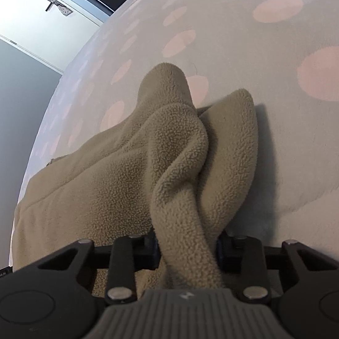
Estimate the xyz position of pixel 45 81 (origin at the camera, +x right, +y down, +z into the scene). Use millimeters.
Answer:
(-1401, -971, 2190)

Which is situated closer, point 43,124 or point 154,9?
point 154,9

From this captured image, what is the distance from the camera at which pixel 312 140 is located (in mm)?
152

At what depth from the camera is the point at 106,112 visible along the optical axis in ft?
1.48

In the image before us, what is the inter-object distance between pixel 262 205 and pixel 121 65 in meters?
0.49

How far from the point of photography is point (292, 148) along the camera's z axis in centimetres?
16.3

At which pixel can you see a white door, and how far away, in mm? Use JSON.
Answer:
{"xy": [23, 15], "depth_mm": 1662}

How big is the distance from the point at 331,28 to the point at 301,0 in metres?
0.08

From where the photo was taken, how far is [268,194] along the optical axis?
16.4 centimetres

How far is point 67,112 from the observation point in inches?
28.65

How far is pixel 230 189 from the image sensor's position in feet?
0.40

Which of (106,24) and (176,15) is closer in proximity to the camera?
(176,15)

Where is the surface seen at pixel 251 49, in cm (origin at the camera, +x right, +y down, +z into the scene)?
(9.4, -14.3, 23.5)

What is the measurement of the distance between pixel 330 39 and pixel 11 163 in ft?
6.98

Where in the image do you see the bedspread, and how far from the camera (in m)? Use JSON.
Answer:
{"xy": [331, 148], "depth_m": 0.139}

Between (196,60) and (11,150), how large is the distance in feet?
6.53

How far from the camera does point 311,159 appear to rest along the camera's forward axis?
14.8cm

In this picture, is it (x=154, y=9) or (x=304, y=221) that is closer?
(x=304, y=221)

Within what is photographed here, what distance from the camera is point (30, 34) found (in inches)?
74.03
